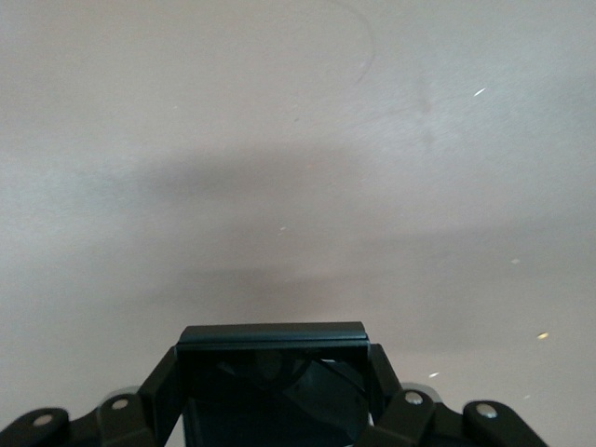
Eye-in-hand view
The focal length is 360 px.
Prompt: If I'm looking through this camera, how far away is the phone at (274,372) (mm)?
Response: approx. 140 mm

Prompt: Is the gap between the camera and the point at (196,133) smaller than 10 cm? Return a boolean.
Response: false

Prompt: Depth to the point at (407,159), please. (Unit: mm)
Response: approx. 240 mm

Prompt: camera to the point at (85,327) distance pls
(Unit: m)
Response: approx. 0.282 m

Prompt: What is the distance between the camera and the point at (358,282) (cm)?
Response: approx. 25.9 cm

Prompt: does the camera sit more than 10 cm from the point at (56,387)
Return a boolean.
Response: true

